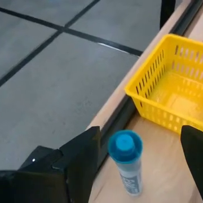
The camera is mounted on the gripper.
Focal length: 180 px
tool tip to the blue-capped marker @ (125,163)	2.1 cm
